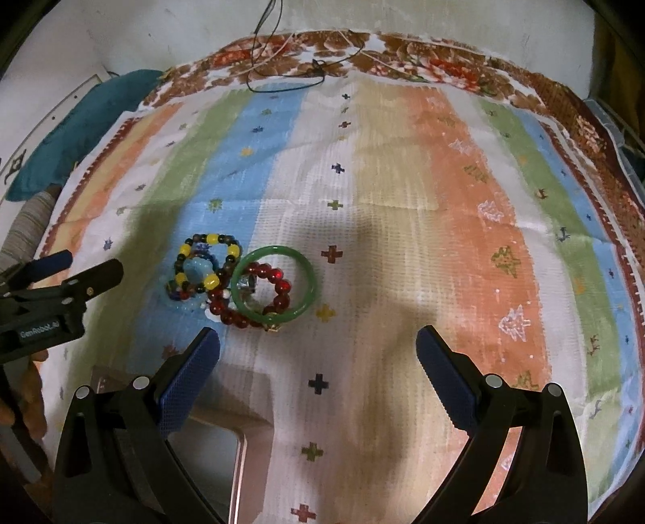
<question>How far does point (271, 225) lie from the point of view of this shot? Report lengths in inches.</question>
<answer>9.8 inches from the camera.</answer>
<question>How far does point (400, 107) lie from the point of view of this shot? Report lengths in inches.</question>
<answer>14.5 inches from the camera.</answer>
<question>How far does point (504, 270) lie from the point of view of this shot? Report lengths in inches.</question>
<answer>8.1 inches from the camera.</answer>
<question>How far does point (146, 92) lie from the point of view of this shot? Report lengths in inches.</question>
<answer>21.3 inches from the camera.</answer>
<question>How far does point (353, 405) lie from the point of view of this shot? Report lengths in inches.</question>
<answer>6.4 inches from the camera.</answer>
<question>How far does point (426, 240) lie from the point of view of this shot? Report lengths in inches.</question>
<answer>9.0 inches from the camera.</answer>
